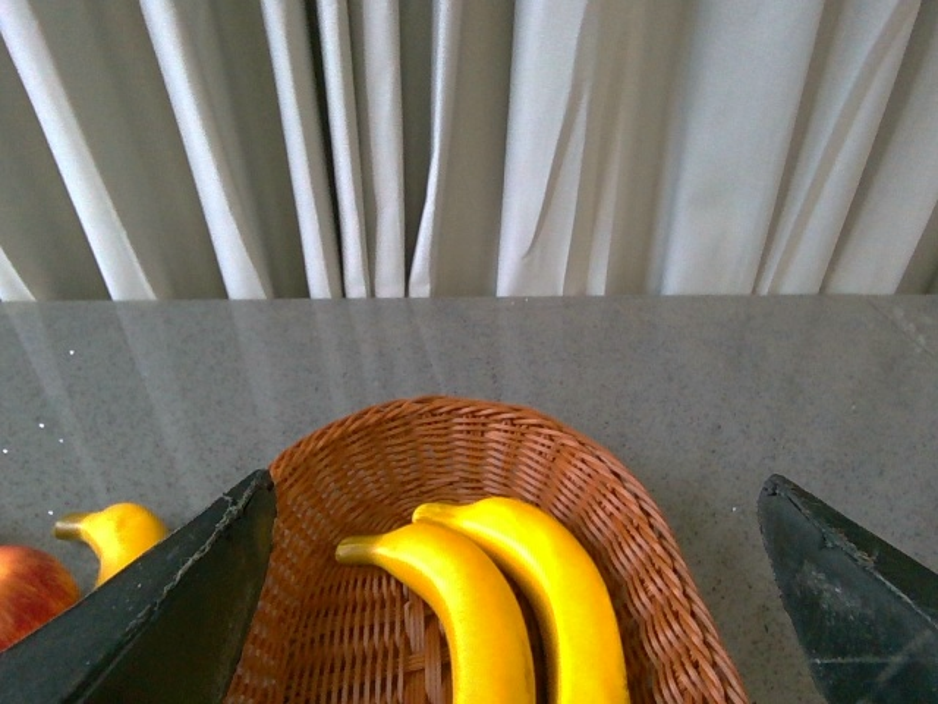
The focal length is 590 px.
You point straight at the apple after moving 223 mm left and 172 mm down.
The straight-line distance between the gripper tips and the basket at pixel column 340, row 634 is 262 mm.
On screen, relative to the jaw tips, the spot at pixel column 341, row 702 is lower.
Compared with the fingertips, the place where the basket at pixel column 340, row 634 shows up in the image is lower.
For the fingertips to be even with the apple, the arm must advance 116 mm.
